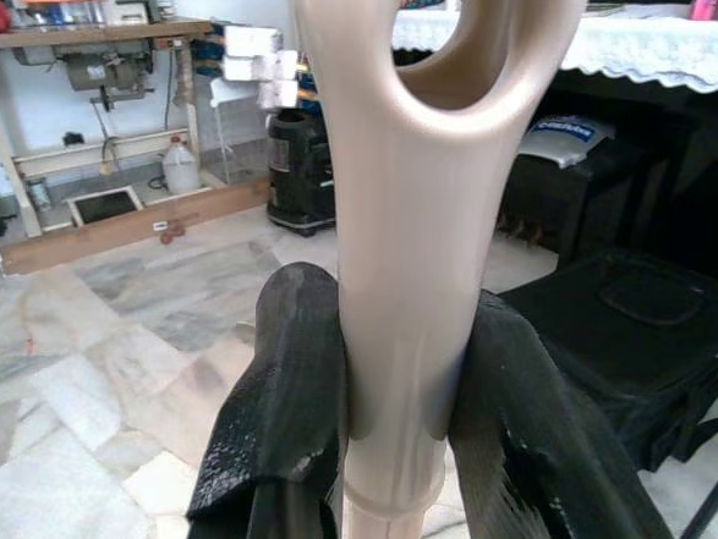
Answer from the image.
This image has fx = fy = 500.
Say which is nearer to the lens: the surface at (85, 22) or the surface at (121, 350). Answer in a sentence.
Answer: That would be the surface at (121, 350).
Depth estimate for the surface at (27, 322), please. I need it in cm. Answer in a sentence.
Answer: It's about 133.9 cm away.
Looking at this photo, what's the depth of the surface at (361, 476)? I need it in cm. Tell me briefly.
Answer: About 9.3 cm.
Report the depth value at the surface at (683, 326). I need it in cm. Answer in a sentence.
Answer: I'd say 93.7 cm.
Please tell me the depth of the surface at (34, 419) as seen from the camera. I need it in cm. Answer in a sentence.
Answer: The depth is 104.9 cm.
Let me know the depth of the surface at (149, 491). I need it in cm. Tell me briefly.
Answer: 90.7 cm from the camera.
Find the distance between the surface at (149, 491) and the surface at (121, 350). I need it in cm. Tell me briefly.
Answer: Roughly 43.8 cm in a straight line.
